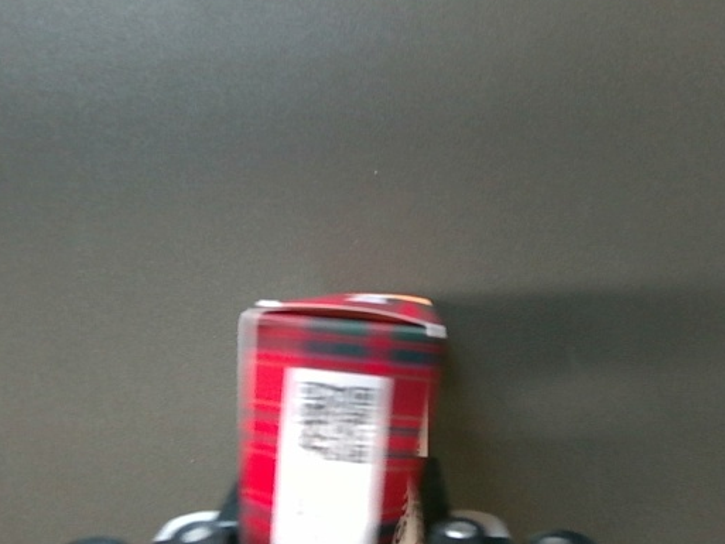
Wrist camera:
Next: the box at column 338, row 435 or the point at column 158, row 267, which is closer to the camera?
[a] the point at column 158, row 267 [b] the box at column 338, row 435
[b]
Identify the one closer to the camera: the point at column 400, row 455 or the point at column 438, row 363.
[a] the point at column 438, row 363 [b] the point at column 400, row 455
[b]
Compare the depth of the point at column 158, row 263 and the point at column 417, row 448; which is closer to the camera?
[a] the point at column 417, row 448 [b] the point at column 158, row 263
[a]
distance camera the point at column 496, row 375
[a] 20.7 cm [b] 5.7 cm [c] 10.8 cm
[a]
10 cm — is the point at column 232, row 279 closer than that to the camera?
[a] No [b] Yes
[a]
